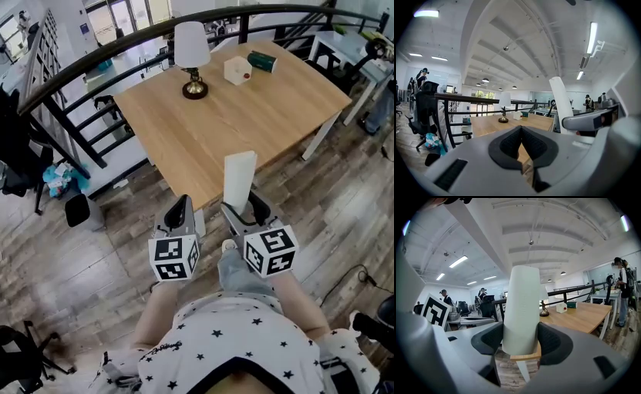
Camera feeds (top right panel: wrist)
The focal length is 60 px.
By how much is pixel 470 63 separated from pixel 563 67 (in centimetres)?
712.3

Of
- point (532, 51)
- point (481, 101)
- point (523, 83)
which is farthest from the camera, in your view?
point (523, 83)

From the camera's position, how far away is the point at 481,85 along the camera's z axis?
5686 mm

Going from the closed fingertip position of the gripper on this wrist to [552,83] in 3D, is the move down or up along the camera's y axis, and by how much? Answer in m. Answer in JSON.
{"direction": "up", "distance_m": 0.095}

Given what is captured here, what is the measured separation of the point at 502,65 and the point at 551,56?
12.010 feet

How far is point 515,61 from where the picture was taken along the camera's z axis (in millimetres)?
3825

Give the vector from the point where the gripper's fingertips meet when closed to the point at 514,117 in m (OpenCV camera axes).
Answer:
(-0.074, 0.248, 0.756)

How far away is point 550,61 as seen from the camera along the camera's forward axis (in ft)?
10.193

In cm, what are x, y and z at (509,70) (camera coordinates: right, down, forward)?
(-85.3, -251.3, 500.6)

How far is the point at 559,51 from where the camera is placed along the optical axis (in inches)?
81.89

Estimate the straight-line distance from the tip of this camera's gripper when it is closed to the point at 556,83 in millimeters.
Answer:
138

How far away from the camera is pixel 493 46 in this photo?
8.177 ft

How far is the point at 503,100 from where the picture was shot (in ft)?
2.235

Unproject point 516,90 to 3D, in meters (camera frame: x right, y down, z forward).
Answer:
(-0.304, -0.850, 6.298)

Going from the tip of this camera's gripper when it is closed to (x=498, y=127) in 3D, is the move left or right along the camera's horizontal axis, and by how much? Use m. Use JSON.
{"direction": "left", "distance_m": 0.218}

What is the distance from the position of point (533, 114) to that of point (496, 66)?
472.1 centimetres

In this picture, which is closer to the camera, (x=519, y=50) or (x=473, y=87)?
(x=519, y=50)

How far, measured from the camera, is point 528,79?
5891 mm

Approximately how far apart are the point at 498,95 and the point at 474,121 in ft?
21.388

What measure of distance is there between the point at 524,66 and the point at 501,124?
182.33 inches

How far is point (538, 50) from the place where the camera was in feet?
8.109

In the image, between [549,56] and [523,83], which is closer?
[549,56]

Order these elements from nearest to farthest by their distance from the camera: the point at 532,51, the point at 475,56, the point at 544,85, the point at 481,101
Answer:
the point at 481,101, the point at 532,51, the point at 475,56, the point at 544,85

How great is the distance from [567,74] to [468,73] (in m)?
9.346

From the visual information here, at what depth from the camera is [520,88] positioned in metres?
6.113

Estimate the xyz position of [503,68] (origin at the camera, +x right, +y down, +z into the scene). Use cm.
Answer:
(-134.4, -258.7, 465.2)
